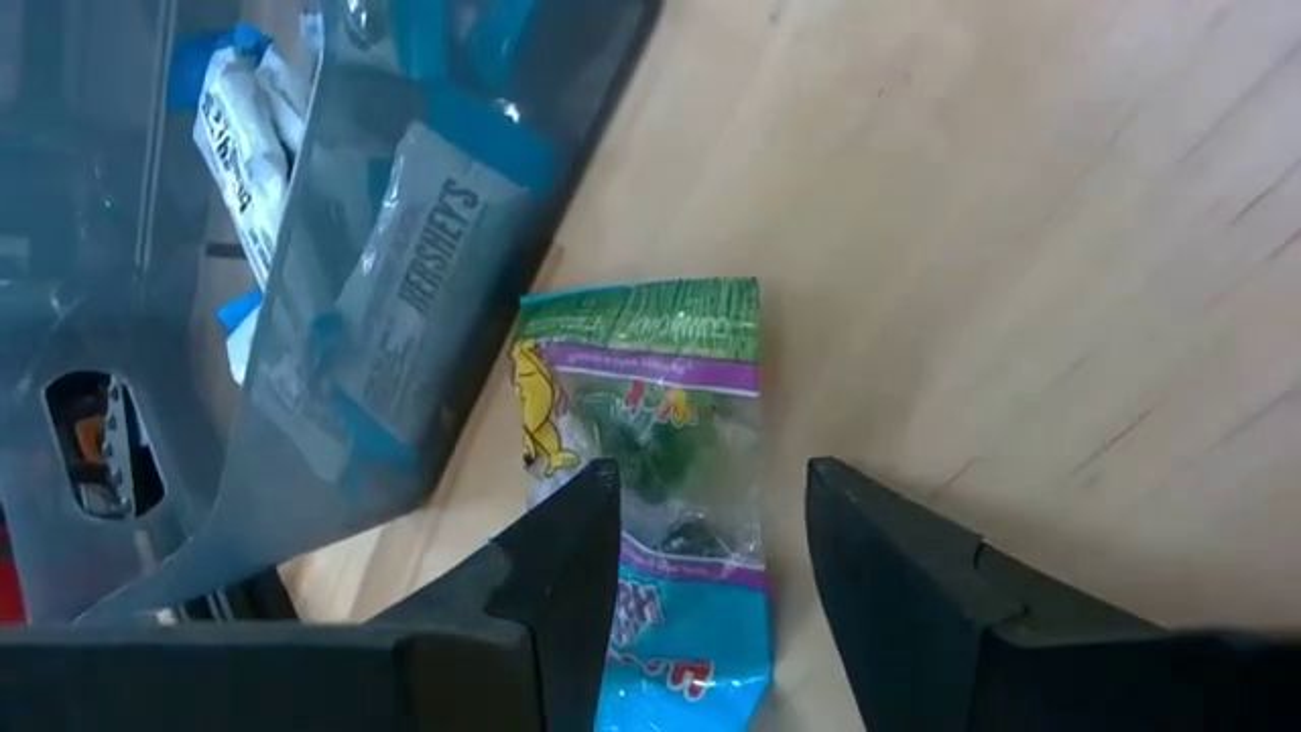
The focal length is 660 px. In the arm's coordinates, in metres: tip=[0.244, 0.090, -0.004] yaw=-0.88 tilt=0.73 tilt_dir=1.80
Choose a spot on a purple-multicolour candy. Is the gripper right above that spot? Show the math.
Purple-multicolour candy: at (647, 478)
Spot straight below the gripper: (726, 484)
Error right in the image ≈ -0.015 m
Error up in the image ≈ -0.001 m
Image right, in the arm's axes = (cos(yaw), sin(yaw)) = (cos(-0.88), sin(-0.88)) = (0.637, -0.771)
Image up, in the arm's axes = (-sin(yaw), cos(yaw)) = (0.771, 0.637)
Move = error right × image right + error up × image up = -0.015 × (0.637, -0.771) + (-0.001) × (0.771, 0.637) = (-0.010, 0.011) m
New position = tip + move = (0.244, 0.090) + (-0.010, 0.011) = (0.234, 0.101) m
Length of the move = √((-0.010)² + 0.011²) = 0.015 m
Lined up (within 0.02 m)? 0.015 < 0.02, so yes
